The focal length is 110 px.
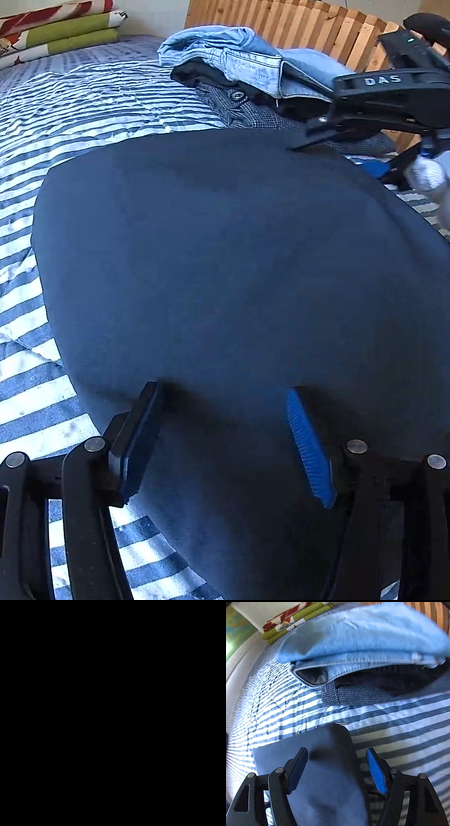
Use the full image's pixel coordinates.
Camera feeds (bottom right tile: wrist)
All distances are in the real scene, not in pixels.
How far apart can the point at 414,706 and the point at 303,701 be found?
20.7 centimetres

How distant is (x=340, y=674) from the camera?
0.12 metres

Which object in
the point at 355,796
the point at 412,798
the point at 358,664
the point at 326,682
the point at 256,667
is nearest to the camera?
the point at 412,798

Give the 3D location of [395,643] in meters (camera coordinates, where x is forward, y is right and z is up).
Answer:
(0.081, 0.059, 0.074)

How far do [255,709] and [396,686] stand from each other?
1.434ft

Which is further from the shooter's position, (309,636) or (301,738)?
(301,738)

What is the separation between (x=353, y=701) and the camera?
15.6cm

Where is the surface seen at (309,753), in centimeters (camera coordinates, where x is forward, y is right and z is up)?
(12.1, -3.6, -4.8)

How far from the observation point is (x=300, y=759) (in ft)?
0.30

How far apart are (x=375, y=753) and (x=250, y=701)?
1.887 ft

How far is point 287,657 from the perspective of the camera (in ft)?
0.34

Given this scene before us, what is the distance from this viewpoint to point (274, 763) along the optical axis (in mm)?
134

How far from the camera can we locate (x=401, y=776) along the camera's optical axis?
0.06m

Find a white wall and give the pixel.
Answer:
(248, 608)

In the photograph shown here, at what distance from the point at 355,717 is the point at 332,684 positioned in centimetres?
6.1

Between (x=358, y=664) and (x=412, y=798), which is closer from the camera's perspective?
(x=412, y=798)

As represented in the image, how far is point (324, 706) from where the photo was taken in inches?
7.49

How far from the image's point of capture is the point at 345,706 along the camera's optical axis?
17.5cm
